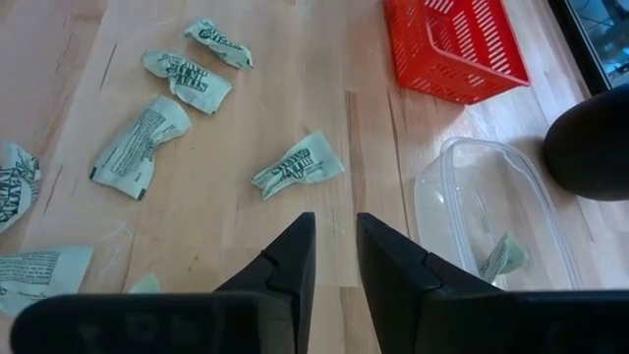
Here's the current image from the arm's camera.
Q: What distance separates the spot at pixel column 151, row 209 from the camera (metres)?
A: 0.173m
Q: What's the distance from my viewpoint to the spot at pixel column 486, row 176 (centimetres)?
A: 29.2cm
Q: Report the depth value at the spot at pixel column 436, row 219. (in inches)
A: 9.8in
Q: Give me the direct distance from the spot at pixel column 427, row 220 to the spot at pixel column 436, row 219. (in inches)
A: 0.4in
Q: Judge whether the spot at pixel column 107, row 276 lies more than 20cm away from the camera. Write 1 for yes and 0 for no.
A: 0
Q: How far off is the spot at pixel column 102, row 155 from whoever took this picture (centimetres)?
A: 17.1cm
